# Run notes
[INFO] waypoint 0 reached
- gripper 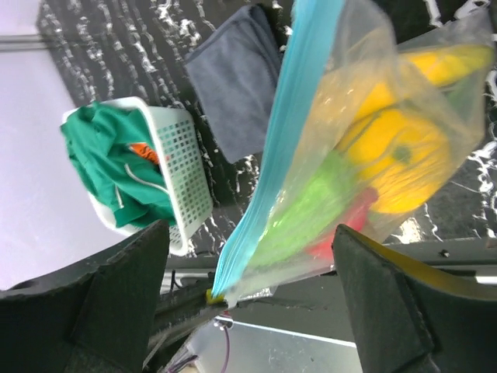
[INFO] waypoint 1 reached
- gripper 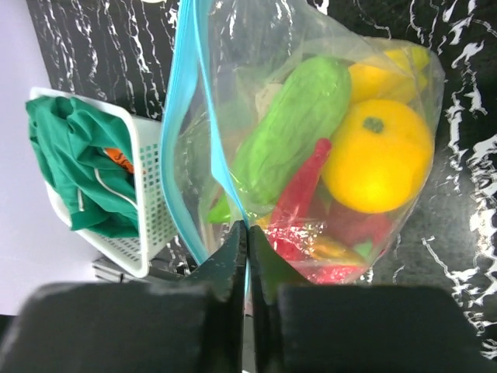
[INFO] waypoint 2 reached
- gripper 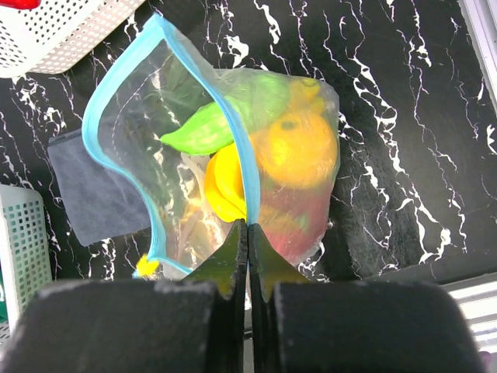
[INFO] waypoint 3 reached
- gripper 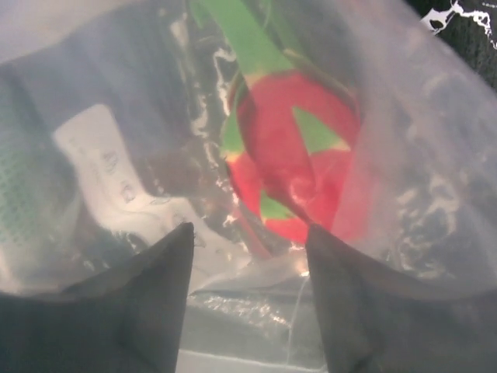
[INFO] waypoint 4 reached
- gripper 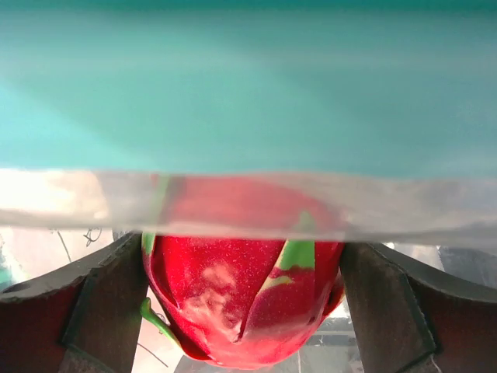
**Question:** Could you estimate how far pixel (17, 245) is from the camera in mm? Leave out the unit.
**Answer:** 303

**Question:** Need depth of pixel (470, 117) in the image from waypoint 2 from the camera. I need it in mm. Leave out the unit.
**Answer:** 357

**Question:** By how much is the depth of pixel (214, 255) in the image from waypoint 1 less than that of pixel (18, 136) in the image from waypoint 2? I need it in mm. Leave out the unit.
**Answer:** 396

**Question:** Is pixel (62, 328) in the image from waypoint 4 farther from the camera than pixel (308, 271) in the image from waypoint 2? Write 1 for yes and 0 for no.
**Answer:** 0

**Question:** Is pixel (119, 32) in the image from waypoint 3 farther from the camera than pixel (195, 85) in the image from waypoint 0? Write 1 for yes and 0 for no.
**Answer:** 0

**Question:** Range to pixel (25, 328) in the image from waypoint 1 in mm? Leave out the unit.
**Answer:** 31

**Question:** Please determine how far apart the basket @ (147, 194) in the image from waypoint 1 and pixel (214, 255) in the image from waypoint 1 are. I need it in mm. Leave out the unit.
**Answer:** 353

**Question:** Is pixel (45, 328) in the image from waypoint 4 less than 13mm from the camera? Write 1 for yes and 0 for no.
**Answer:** 0

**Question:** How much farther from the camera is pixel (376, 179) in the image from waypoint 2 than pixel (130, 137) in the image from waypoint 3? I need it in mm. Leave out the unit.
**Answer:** 103

